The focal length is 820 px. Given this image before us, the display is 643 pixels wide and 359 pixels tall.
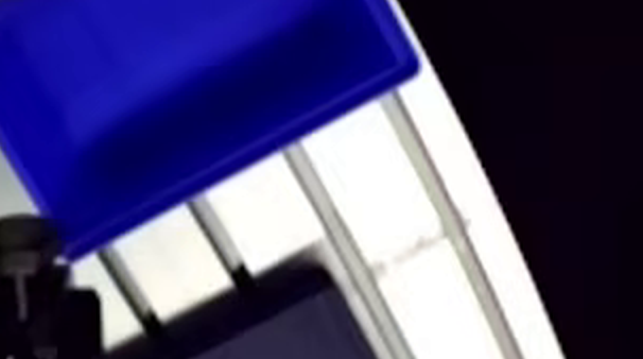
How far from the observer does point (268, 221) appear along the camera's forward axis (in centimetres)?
37.6

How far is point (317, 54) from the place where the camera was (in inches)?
13.87

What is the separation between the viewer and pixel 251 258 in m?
0.378

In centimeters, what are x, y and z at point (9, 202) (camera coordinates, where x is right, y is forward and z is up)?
(-14.6, 36.4, -1.1)

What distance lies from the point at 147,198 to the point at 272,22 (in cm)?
10.2

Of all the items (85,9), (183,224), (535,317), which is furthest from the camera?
(535,317)

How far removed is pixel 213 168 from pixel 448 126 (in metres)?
0.126

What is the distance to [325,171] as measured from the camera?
37.4 centimetres

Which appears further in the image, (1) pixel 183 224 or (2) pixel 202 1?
(1) pixel 183 224

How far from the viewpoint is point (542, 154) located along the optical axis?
4.328ft

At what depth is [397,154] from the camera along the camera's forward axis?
1.227 feet

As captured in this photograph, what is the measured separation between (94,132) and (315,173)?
0.103 metres

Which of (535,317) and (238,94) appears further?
(535,317)

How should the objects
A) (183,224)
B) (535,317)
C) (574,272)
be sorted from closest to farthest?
(183,224) < (535,317) < (574,272)

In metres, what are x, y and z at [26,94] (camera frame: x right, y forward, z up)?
(-0.128, 0.339, 0.038)

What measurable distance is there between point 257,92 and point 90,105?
76 millimetres

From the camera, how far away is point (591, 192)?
1.341m

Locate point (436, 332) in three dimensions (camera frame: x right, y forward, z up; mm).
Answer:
(58, 395, -74)

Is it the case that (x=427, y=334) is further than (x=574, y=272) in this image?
No

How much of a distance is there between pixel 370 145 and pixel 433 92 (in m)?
0.038

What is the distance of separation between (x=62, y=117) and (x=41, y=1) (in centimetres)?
5.4

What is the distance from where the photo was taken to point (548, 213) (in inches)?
52.80

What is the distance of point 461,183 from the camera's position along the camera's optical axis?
37.9 cm
